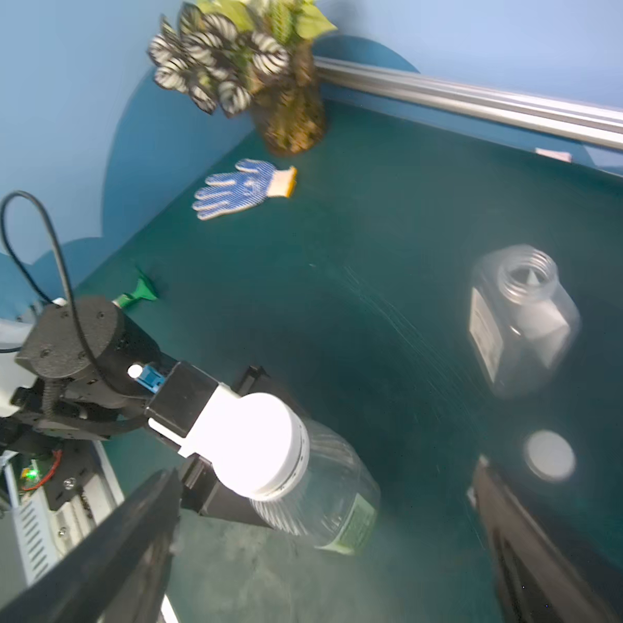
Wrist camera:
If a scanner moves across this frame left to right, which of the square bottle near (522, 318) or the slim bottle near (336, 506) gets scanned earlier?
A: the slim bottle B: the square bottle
A: the slim bottle
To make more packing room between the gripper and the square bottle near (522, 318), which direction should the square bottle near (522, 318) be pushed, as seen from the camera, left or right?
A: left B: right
B: right
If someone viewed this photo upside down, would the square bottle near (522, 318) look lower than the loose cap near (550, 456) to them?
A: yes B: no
A: yes
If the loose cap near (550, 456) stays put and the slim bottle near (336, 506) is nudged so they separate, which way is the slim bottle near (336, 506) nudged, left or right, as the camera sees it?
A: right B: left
B: left
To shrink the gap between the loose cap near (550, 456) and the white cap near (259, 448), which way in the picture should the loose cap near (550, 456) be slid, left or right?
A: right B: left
B: left
